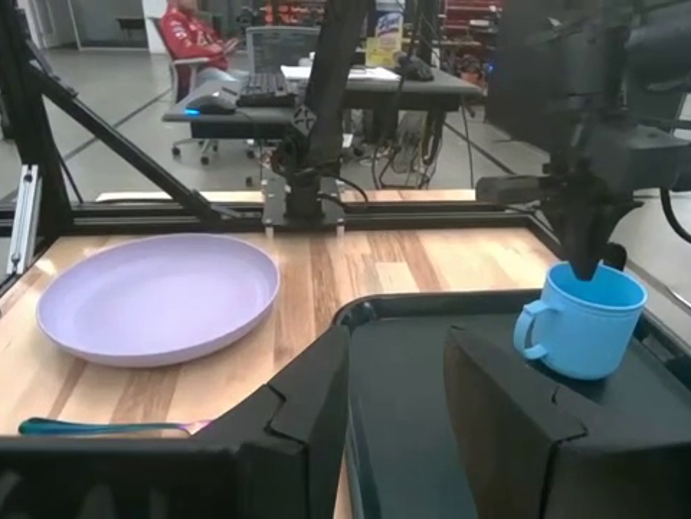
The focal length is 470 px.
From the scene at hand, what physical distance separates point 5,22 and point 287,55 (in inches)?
85.28

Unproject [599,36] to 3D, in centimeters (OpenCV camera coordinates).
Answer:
(19.7, -17.2, 35.7)

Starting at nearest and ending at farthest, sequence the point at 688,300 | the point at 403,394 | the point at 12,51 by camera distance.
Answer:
the point at 403,394 → the point at 12,51 → the point at 688,300

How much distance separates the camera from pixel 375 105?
3.989ft

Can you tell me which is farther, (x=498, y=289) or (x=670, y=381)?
(x=498, y=289)

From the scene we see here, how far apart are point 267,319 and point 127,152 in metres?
0.327

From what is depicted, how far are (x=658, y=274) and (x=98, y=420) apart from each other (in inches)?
109.32

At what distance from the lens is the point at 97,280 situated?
21.92 inches

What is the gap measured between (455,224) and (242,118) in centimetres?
64.4

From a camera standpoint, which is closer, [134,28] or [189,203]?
[189,203]

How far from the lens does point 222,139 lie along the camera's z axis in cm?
116.3

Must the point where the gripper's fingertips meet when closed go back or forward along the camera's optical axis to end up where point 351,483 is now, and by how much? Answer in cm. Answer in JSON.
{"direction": "forward", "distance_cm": 21.8}

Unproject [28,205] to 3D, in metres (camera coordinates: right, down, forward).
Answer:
(-0.422, -0.072, 0.622)

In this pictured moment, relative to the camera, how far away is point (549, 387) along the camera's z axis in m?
0.073

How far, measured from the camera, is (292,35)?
2.510 metres

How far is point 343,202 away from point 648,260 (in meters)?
2.507

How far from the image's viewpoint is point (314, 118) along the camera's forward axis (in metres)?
0.639

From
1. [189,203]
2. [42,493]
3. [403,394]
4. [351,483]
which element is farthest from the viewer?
[189,203]

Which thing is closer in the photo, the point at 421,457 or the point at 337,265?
the point at 421,457

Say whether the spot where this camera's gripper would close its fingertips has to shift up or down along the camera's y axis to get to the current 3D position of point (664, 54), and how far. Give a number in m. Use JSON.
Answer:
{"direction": "up", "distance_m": 0.165}

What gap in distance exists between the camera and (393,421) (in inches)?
15.54

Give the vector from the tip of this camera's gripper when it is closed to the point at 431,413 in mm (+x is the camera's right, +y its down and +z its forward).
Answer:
(62, 114, 295)

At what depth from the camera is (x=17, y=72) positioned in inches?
22.52

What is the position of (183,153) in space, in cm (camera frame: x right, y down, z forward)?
(-121.4, -79.3, 351.4)

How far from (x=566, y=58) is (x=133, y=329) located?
48.1 cm

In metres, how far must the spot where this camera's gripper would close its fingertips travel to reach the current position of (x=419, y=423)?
0.313

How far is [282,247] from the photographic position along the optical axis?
684mm
